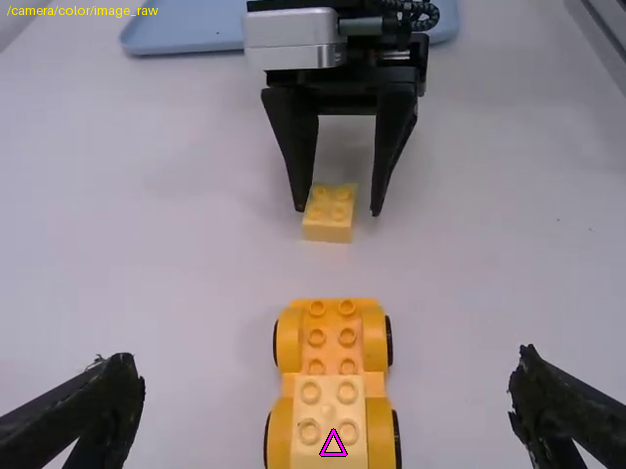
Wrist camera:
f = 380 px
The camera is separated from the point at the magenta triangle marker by 16 cm.
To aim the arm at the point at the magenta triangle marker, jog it 0 cm to the right and 7 cm down.
